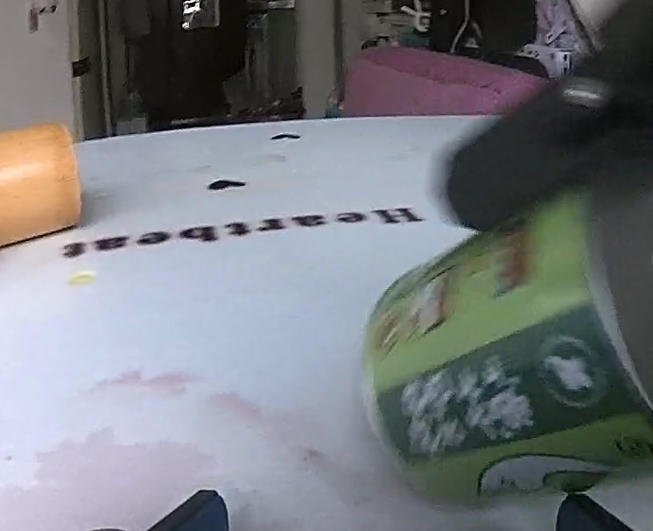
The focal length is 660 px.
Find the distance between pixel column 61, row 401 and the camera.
Approximately 21.8 cm.
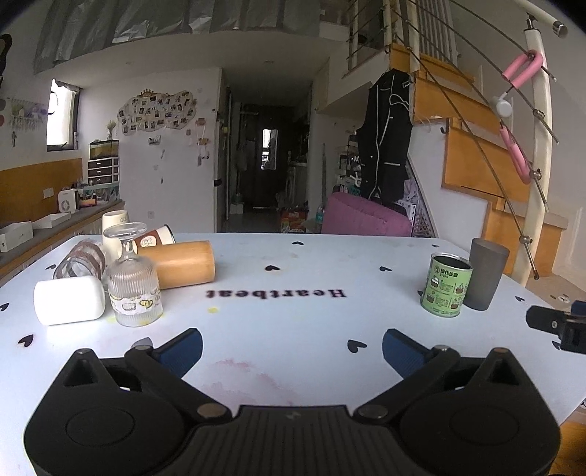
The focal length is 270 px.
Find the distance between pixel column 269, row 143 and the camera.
Approximately 415.5 cm.
